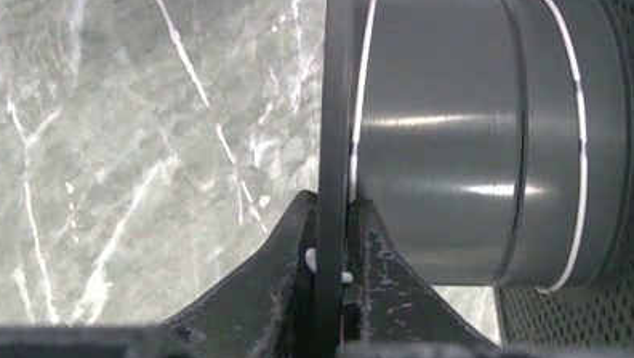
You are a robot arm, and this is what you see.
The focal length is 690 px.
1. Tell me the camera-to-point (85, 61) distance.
427 millimetres
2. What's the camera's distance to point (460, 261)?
161 millimetres
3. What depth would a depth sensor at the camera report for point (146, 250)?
452 millimetres
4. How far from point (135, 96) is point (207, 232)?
101 millimetres
